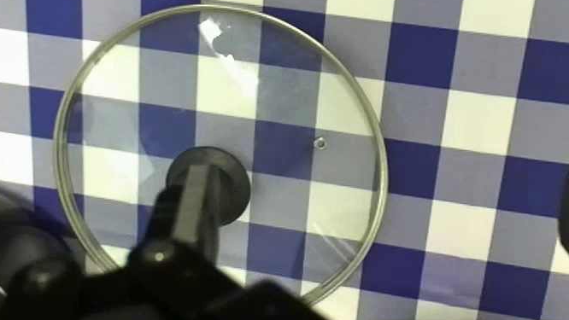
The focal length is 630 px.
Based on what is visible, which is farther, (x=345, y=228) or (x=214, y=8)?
(x=345, y=228)

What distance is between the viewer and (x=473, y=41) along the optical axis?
0.416 meters

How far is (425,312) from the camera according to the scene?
19.27 inches

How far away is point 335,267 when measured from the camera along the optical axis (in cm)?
48.7

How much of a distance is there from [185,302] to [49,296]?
0.021 metres

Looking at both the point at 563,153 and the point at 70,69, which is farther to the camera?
the point at 70,69

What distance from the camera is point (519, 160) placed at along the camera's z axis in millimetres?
438

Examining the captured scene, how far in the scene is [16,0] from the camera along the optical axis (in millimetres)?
454

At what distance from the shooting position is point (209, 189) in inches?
5.59

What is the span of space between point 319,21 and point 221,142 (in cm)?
11.6

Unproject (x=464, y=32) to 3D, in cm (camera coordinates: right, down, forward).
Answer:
(11.9, -8.5, 41.5)

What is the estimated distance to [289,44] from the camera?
1.422ft

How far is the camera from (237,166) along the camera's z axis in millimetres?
435

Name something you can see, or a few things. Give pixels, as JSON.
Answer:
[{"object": "glass lid", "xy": [269, 91]}]

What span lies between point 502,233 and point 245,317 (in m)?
0.402

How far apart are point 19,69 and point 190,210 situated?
1.294ft

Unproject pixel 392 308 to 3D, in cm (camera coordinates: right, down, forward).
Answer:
(8.3, 11.4, 49.3)

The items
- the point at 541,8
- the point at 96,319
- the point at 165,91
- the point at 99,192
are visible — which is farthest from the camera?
the point at 99,192
